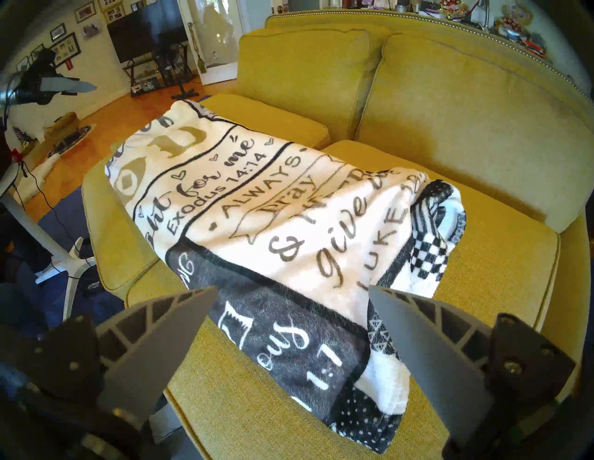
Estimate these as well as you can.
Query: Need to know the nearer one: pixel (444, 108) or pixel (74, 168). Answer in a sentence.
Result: Comparing pixel (444, 108) with pixel (74, 168), the nearer to the camera is pixel (444, 108).
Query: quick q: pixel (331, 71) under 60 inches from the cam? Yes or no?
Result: Yes.
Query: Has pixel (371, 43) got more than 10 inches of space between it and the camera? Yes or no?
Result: Yes.
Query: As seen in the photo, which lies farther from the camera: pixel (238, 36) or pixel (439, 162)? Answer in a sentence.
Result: Of the two, pixel (238, 36) and pixel (439, 162), the farther is pixel (238, 36).
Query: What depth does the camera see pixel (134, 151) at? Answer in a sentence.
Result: Relative to the camera, pixel (134, 151) sits at a depth of 19.9 inches.
